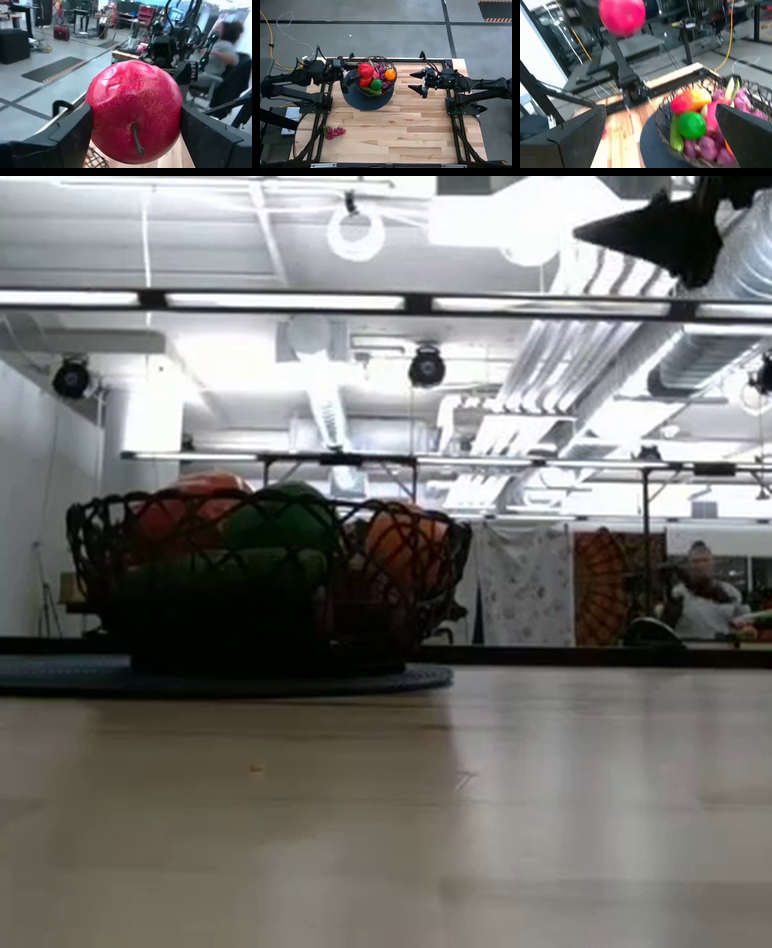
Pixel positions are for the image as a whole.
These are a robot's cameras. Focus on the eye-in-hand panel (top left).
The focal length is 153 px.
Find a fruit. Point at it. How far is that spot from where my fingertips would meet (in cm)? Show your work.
Where the fingertips would meet: pixel (138, 112), depth ≈ 11.0 cm
Fruit: pixel (134, 111), depth ≈ 9.6 cm
Ahead = object depth − fingertip depth = 9.6 − 11.0 = -1.4 cm
Right of the fingertips ≈ -0.4 cm
Down from the fingertips ≈ -0.3 cm
Distance = √(ahead² + right² + down²) = √((-1.4)² + (-0.4)² + (-0.3)²) = 1.5 cm
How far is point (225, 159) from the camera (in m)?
0.064
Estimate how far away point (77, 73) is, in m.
3.241
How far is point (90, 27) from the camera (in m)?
5.676
